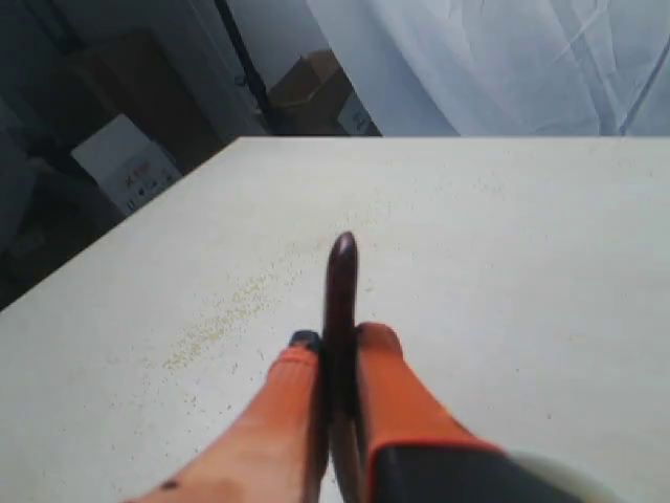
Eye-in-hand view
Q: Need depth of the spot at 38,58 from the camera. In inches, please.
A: 78.5 in.
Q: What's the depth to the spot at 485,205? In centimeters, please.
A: 44.0 cm.
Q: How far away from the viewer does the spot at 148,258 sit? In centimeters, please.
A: 63.3 cm.
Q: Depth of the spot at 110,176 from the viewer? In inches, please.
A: 54.5 in.
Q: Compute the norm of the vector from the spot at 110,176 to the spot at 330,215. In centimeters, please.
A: 104.4 cm.
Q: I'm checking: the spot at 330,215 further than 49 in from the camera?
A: No.
